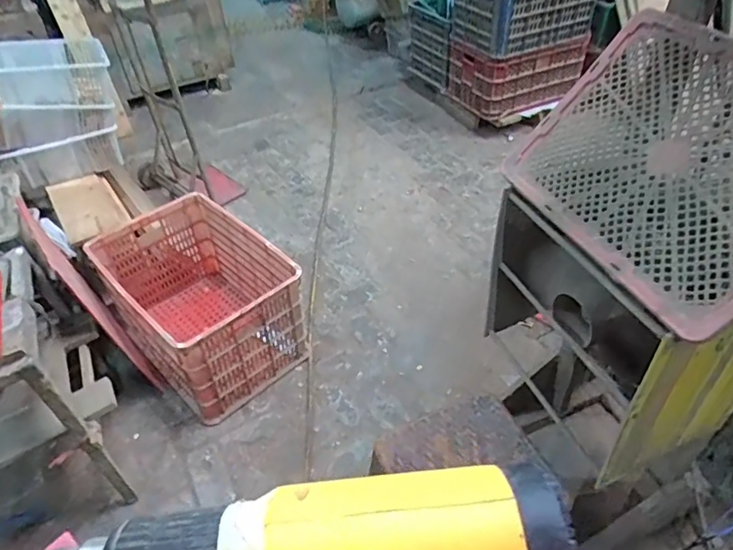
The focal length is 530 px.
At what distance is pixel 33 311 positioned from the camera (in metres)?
1.19

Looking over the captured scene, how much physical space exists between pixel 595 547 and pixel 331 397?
32.86 inches

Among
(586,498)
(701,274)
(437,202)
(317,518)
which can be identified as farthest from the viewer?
(437,202)

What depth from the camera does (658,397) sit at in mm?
832

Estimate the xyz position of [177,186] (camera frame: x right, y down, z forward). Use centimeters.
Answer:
(-92.6, -43.4, 261.4)

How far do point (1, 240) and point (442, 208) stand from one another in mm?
1716

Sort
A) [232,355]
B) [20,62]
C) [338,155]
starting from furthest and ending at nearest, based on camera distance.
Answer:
[338,155] > [20,62] > [232,355]

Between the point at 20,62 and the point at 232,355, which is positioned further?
the point at 20,62

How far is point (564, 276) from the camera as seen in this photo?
1.03m

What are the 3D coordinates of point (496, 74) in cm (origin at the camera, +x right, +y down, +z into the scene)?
(65.5, -101.4, 270.6)

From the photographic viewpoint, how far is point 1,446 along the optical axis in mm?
1223

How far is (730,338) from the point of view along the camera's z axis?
30.97 inches

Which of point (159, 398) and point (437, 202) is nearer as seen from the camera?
point (159, 398)

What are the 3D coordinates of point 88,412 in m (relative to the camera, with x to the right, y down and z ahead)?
(-0.658, 0.327, 1.267)

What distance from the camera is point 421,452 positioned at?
1.05 metres

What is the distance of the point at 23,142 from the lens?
6.273ft

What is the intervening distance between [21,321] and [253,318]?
1.958ft

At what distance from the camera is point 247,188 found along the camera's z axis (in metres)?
2.66

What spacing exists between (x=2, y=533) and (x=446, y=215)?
1.93 m

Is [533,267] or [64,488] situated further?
[64,488]

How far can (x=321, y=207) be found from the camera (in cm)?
249.2

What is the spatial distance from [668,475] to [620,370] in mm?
246

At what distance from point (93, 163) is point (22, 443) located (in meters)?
1.24
